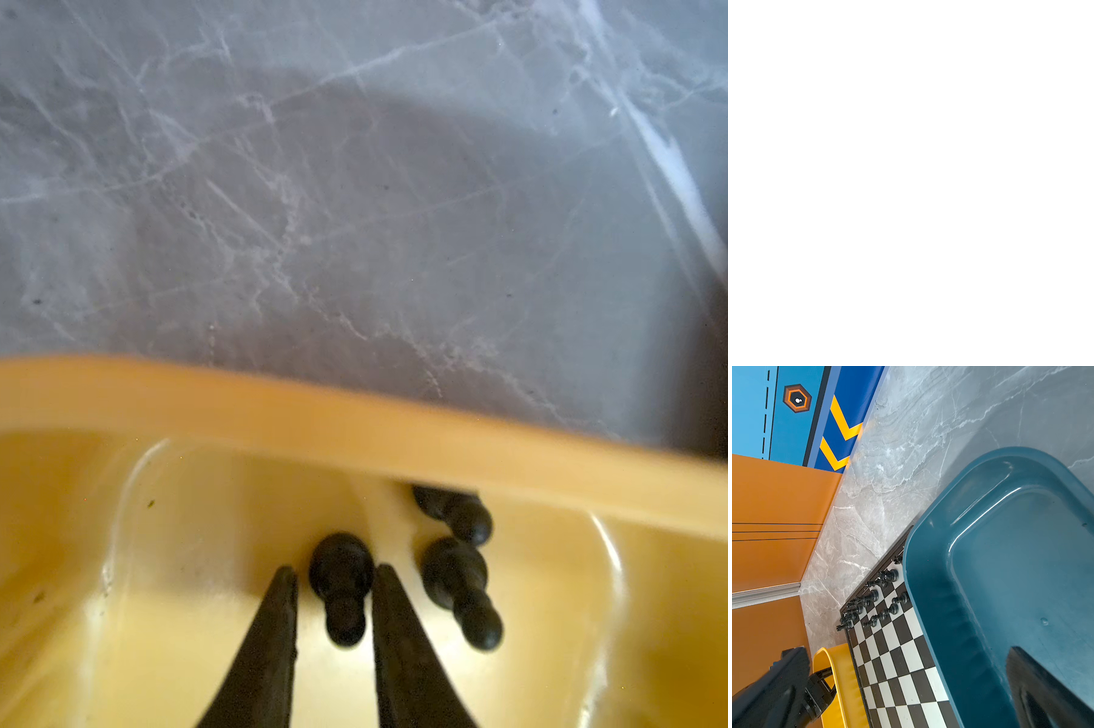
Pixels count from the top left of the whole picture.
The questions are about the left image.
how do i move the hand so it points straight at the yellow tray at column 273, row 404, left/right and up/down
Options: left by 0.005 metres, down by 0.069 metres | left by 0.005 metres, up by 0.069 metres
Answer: left by 0.005 metres, up by 0.069 metres
